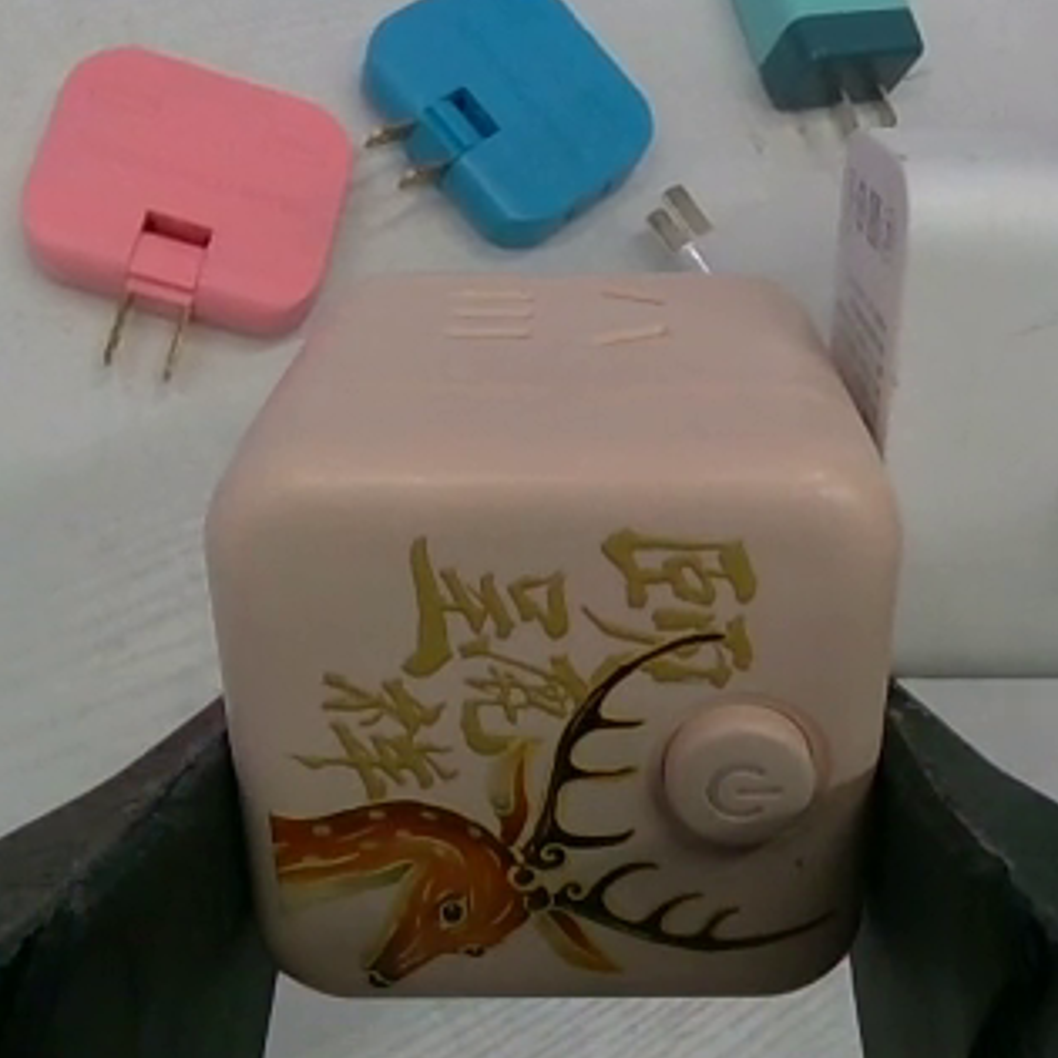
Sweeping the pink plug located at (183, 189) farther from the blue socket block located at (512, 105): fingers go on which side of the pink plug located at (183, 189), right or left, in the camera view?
right
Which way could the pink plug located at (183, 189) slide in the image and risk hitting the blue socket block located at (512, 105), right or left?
right
